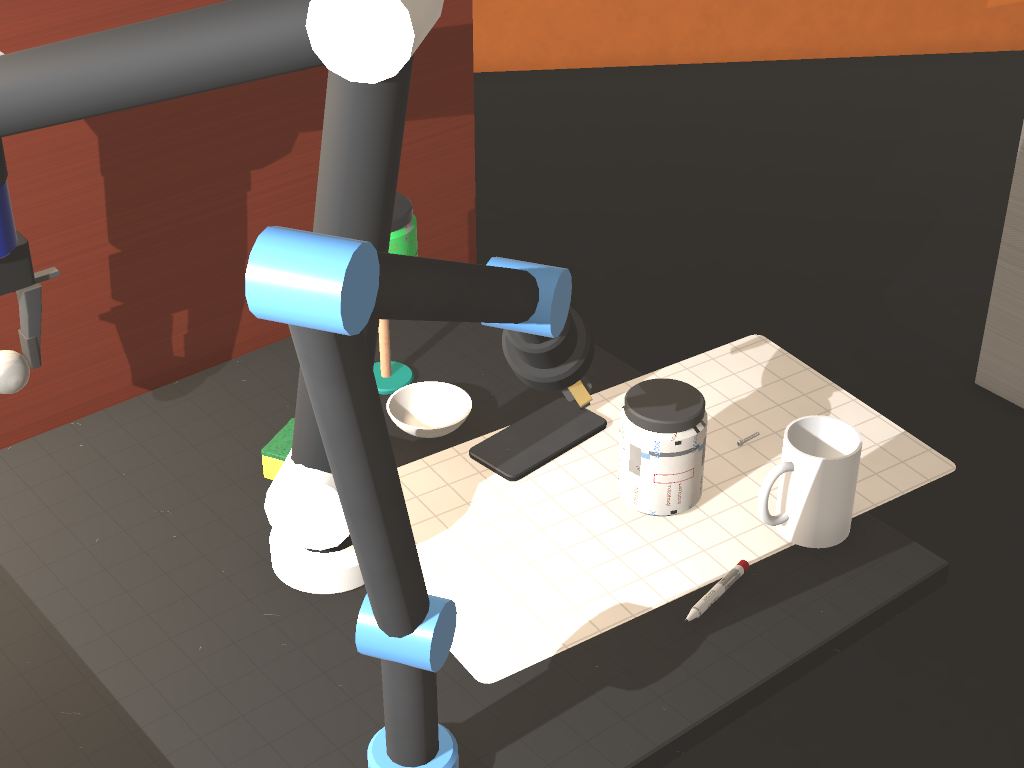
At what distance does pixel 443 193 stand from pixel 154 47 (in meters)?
0.743

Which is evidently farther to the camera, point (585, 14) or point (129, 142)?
point (585, 14)

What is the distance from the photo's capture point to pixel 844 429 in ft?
5.280

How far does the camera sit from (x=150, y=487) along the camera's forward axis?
66.92 inches

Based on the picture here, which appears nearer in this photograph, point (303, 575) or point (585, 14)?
point (303, 575)

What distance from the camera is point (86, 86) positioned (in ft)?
4.338

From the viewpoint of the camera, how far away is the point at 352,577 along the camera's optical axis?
154.9 cm

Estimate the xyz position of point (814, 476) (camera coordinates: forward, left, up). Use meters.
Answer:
(1.567, -0.293, -0.090)

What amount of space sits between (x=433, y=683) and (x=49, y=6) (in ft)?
2.534

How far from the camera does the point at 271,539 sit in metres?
1.574

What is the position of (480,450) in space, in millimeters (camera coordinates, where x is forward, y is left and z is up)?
(1740, 34, -72)

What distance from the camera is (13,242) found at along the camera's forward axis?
146.9 cm

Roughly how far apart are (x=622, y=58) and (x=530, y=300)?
3.358 meters

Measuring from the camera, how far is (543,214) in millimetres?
3774

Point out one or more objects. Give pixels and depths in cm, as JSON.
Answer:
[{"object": "mug", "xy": [814, 482], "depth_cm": 157.1}, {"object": "bowl", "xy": [429, 408], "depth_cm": 181.3}]

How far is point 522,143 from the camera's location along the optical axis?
161.40 inches

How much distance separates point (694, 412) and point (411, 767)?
479 mm

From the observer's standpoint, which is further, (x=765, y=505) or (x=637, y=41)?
(x=637, y=41)
